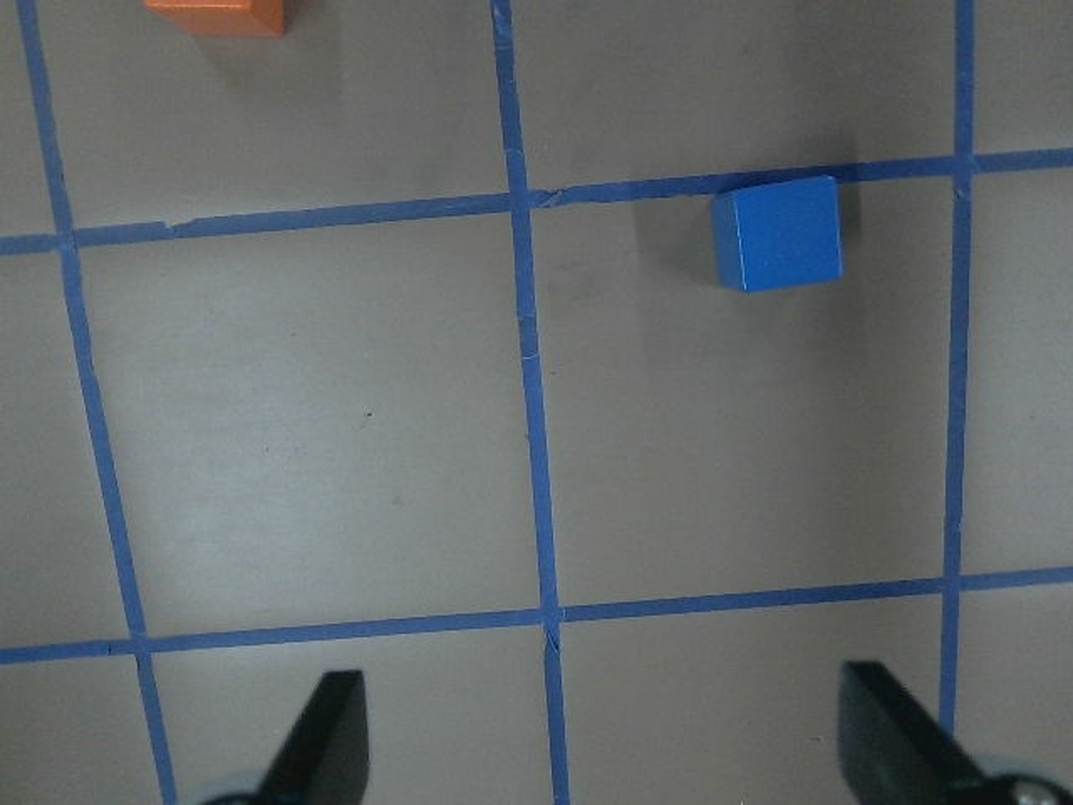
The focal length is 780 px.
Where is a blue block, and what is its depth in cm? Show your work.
Pixel: (777, 230)
Edge pixels: (716, 244), (839, 226)
Apparent size = √((839 − 716)² + (244 − 226)²) = 124 px
Actual size ≈ 6.1 cm
Distance = focal length × actual size / apparent size = 780 × 6.1 / 124 = 38.4 cm
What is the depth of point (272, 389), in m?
0.437
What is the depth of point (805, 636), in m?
0.468
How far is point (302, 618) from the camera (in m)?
0.464
